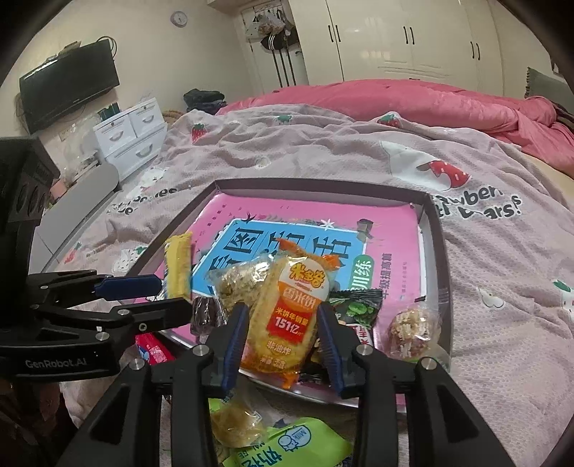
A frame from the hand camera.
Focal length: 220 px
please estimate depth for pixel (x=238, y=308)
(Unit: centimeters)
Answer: That's 11.3 cm.
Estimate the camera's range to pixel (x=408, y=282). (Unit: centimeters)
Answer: It's roughly 16.8 cm from the lens.
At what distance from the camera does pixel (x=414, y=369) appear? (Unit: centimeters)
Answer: It's about 6.5 cm away.
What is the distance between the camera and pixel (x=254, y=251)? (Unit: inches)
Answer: 9.1 in, roughly.
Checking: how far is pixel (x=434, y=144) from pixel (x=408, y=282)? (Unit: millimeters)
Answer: Best guess: 306 mm.
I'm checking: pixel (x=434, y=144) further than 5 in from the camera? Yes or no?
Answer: yes
